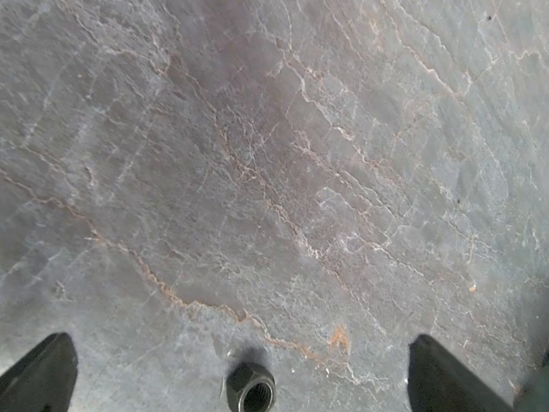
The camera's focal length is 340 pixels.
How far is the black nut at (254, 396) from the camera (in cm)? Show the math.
Physical size ~ 2.4 cm
Opposite edges: (231, 373), (268, 410)
Size in the image = sqrt((268 - 231)**2 + (410 - 373)**2) = 52 px
Distance = focal length * physical size / size in the image = 340 * 2.4 / 52 = 15.7 cm
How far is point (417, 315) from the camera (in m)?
0.229
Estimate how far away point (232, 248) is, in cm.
16.1
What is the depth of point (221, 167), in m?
0.157
